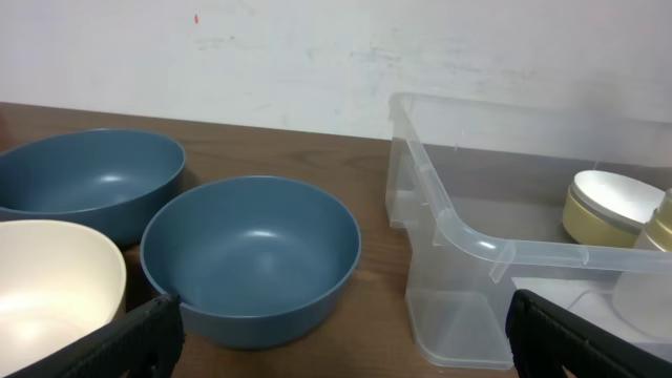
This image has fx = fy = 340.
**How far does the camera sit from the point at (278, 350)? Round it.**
26 cm

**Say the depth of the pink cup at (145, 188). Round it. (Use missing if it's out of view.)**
missing

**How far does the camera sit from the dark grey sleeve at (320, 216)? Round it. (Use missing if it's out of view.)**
missing

